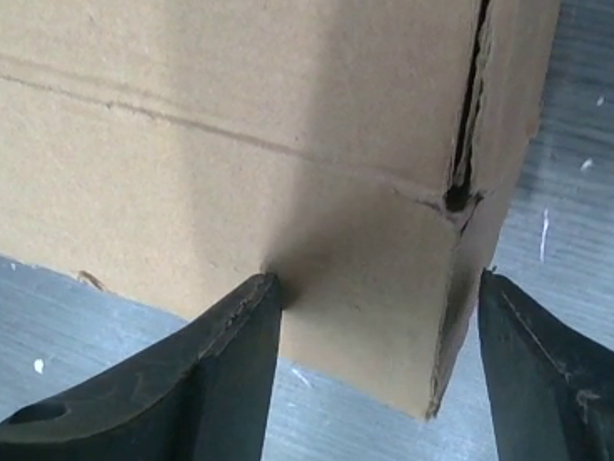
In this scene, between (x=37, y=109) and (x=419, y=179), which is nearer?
(x=419, y=179)

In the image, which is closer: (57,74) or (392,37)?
(392,37)

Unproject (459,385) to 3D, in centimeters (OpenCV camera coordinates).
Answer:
(5.2, 5.2, 22.0)

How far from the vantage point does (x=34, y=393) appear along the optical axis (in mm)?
348

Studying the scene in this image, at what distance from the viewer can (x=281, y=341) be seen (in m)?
0.15

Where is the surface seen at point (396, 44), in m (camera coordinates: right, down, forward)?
(0.015, -0.032, 0.111)

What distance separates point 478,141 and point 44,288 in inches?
9.56

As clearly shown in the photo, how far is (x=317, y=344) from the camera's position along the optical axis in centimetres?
14.9

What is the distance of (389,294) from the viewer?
0.438 ft

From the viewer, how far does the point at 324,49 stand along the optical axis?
11.7cm

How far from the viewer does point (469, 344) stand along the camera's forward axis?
211 millimetres

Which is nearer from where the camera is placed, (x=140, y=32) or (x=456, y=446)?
(x=140, y=32)

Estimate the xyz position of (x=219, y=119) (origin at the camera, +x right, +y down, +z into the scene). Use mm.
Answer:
(-17, -22, 134)

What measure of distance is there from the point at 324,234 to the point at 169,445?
6.4 centimetres

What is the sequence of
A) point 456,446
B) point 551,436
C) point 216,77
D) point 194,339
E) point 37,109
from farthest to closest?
point 456,446, point 37,109, point 216,77, point 194,339, point 551,436

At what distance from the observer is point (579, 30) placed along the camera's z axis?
0.15 metres

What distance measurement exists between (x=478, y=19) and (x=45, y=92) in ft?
0.33

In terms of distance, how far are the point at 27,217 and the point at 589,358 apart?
14.0 centimetres

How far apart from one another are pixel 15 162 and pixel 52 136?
16mm

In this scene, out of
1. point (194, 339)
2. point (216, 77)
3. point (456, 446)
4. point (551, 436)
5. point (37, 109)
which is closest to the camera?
point (551, 436)

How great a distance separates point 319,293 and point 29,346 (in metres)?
0.23

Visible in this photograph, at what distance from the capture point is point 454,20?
0.10m

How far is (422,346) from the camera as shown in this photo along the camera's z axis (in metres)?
0.14
